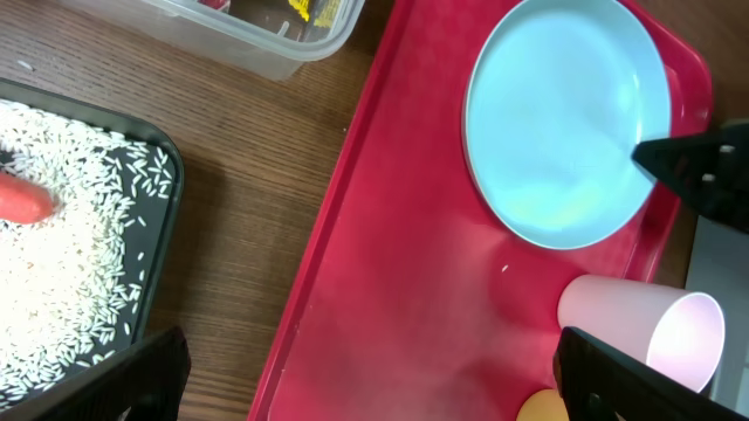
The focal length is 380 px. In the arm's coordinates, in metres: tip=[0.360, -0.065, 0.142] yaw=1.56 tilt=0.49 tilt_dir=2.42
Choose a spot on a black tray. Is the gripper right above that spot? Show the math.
Black tray: pixel (146, 240)
Going straight down, the gripper lands at: (293, 242)
Error right in the image ≈ -0.081 m
Error up in the image ≈ 0.005 m
Image right, in the arm's axes = (cos(yaw), sin(yaw)) = (cos(1.56), sin(1.56)) = (0.011, 1.000)
Image up, in the arm's axes = (-sin(yaw), cos(yaw)) = (-1.000, 0.011)
Move = error right × image right + error up × image up = -0.081 × (0.011, 1.000) + 0.005 × (-1.000, 0.011) = (-0.006, -0.081) m
Goal = tip + move = (0.360, -0.065) + (-0.006, -0.081) = (0.354, -0.146) m
Distance to move = √((-0.006)² + (-0.081)²) = 0.081 m
Lined up (within 0.02 m)? 0.081 ≥ 0.02, so no
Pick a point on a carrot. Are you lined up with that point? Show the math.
Carrot: pixel (27, 206)
Going straight down, the gripper lands at: (293, 242)
Error right in the image ≈ -0.126 m
Error up in the image ≈ 0.027 m
Image right, in the arm's axes = (cos(yaw), sin(yaw)) = (cos(1.56), sin(1.56)) = (0.011, 1.000)
Image up, in the arm's axes = (-sin(yaw), cos(yaw)) = (-1.000, 0.011)
Move = error right × image right + error up × image up = -0.126 × (0.011, 1.000) + 0.027 × (-1.000, 0.011) = (-0.028, -0.126) m
Goal = tip + move = (0.360, -0.065) + (-0.028, -0.126) = (0.332, -0.191) m
Distance to move = √((-0.028)² + (-0.126)²) = 0.129 m
Lined up (within 0.02 m)? 0.129 ≥ 0.02, so no
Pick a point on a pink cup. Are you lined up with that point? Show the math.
Pink cup: pixel (659, 322)
Going straight down, the gripper lands at: (293, 242)
Error right in the image ≈ 0.213 m
Error up in the image ≈ -0.048 m
Image right, in the arm's axes = (cos(yaw), sin(yaw)) = (cos(1.56), sin(1.56)) = (0.011, 1.000)
Image up, in the arm's axes = (-sin(yaw), cos(yaw)) = (-1.000, 0.011)
Move = error right × image right + error up × image up = 0.213 × (0.011, 1.000) + (-0.048) × (-1.000, 0.011) = (0.050, 0.212) m
Goal = tip + move = (0.360, -0.065) + (0.050, 0.212) = (0.410, 0.147) m
Distance to move = √(0.050² + 0.212²) = 0.218 m
Lined up (within 0.02 m)? 0.218 ≥ 0.02, so no
